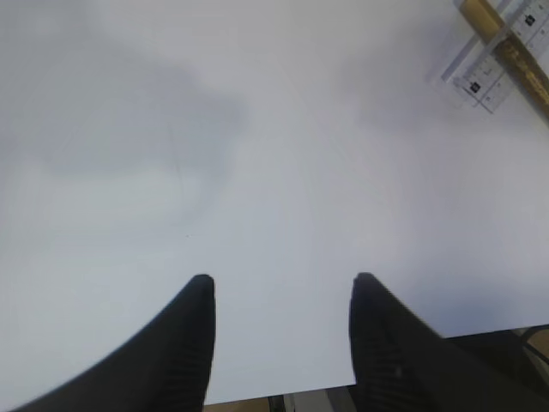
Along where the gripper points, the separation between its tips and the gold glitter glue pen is 15.3 cm.
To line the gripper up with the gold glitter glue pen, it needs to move 13.1 cm right.
